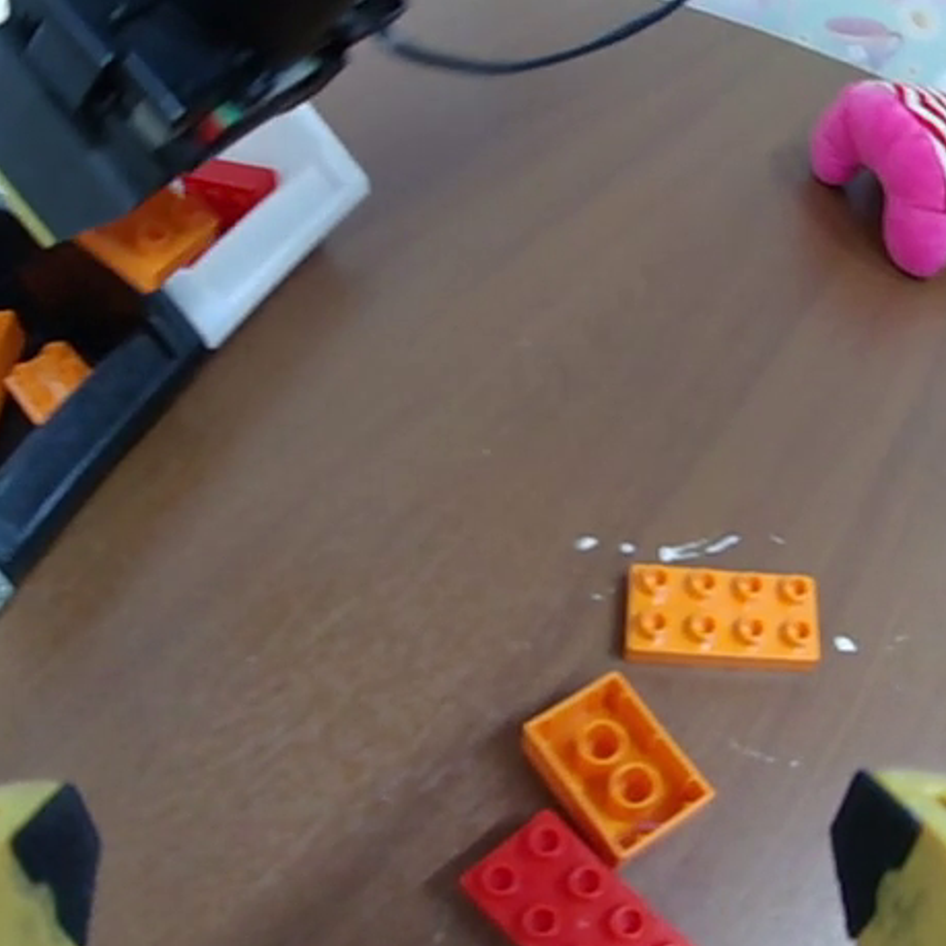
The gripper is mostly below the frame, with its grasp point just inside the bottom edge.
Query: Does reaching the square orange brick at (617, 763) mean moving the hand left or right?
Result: Right for the square orange brick at (617, 763).
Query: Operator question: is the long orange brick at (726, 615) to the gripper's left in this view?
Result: No.
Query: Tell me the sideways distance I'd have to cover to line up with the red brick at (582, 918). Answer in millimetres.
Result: From here, 35mm to the right.
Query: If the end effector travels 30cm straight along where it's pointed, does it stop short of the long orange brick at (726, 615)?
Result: No.
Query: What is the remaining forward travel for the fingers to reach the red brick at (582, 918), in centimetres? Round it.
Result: Still 6cm.
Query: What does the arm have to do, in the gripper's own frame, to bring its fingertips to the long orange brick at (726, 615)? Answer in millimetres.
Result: Go 90mm to the right, 89mm down and 148mm forward.
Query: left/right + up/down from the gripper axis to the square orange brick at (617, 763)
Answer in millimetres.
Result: Move 48mm to the right and 101mm down.
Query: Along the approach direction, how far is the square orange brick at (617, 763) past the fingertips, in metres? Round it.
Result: 0.10m.
